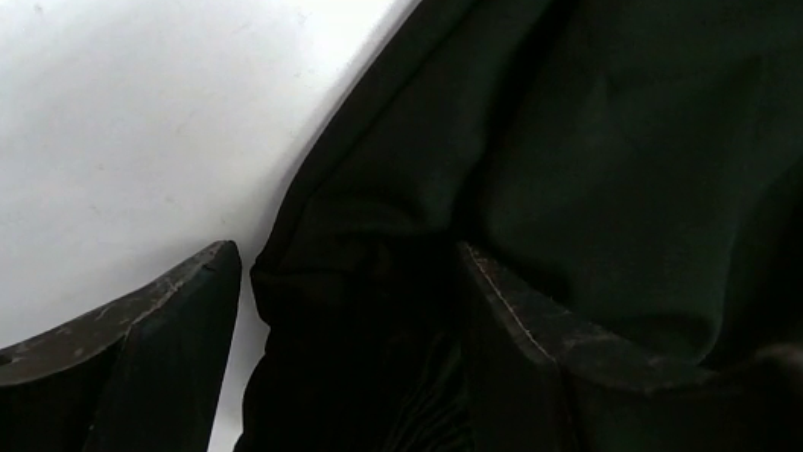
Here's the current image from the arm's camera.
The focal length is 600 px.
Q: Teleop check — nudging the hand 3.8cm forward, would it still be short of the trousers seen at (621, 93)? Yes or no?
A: no
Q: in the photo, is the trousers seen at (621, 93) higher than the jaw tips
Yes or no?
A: yes
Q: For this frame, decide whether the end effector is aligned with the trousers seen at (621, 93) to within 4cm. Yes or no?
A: no
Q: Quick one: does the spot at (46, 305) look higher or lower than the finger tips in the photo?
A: lower
